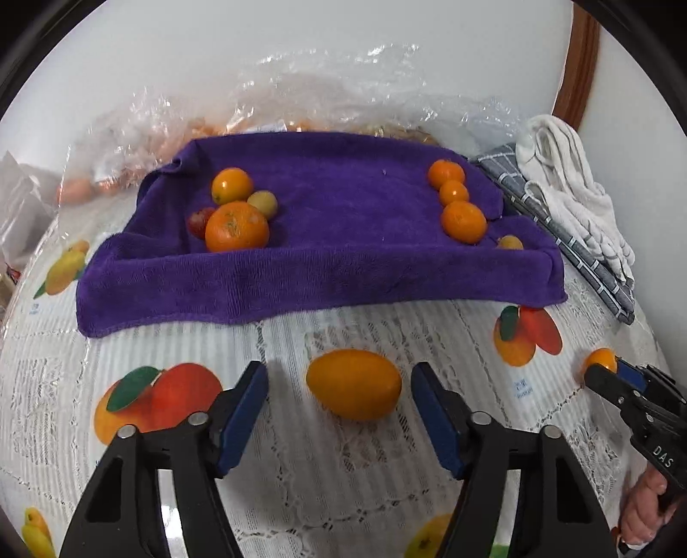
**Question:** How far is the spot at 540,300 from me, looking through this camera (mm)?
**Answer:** approximately 173 mm

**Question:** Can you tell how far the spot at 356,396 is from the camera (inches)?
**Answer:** approximately 3.9 in

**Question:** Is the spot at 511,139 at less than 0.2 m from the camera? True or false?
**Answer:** false

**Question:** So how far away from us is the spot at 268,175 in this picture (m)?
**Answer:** approximately 0.235 m

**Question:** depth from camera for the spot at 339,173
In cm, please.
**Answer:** approximately 25.4 cm

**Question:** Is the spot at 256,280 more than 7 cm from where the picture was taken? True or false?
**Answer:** true

